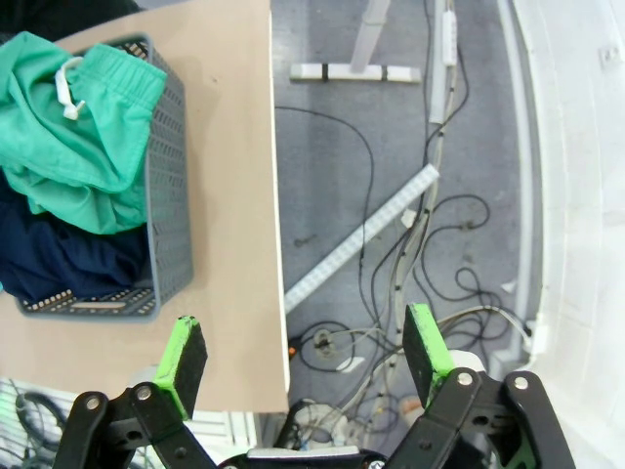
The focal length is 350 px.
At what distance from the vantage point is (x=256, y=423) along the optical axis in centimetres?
66.3

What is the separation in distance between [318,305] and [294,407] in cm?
41.5

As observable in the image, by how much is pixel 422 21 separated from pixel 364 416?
59.21 inches

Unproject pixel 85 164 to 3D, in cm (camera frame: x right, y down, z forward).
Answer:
(-22.1, -7.3, 28.5)

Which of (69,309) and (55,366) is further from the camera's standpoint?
(55,366)

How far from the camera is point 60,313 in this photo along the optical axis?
1.080 ft

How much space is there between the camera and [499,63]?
110.6cm

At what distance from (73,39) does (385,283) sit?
109.4 cm

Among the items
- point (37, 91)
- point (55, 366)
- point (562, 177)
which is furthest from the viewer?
point (562, 177)

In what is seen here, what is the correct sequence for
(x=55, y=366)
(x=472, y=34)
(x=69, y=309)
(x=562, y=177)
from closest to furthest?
(x=69, y=309)
(x=55, y=366)
(x=562, y=177)
(x=472, y=34)

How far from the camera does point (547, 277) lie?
1080mm

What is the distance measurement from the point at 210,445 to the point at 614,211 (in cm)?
117.2

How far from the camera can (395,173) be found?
3.682ft

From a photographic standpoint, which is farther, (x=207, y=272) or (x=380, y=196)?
(x=380, y=196)

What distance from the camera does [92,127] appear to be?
11.63 inches

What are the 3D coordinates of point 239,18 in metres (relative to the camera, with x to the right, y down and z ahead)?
(-0.111, -0.320, 0.434)

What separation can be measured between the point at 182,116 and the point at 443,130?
3.112ft

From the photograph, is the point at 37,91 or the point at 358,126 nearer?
the point at 37,91

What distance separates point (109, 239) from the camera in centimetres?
37.8

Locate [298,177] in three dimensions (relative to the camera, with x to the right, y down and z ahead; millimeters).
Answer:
(-58, -201, 1118)

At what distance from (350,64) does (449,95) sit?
367 millimetres

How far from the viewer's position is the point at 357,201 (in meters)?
1.125

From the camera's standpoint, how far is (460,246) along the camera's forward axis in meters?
1.144
